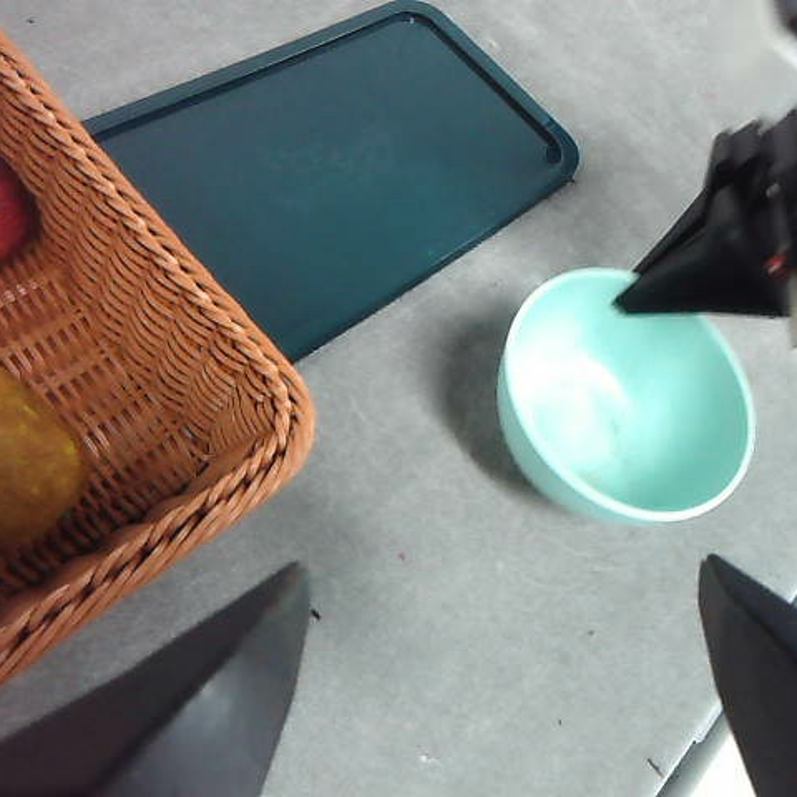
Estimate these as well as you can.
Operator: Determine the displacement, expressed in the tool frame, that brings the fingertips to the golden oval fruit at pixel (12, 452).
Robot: It's 16.8cm left, 3.5cm down and 12.8cm forward in the gripper's frame.
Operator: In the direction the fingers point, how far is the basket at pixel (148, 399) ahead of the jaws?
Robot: Around 20.0cm to go.
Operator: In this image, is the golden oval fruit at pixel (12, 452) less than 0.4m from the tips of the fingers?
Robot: yes
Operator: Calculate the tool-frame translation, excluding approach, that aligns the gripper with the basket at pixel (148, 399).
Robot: The sideways and vertical offset from the gripper's axis to the basket at pixel (148, 399) is 15.5cm left and 4.3cm down.
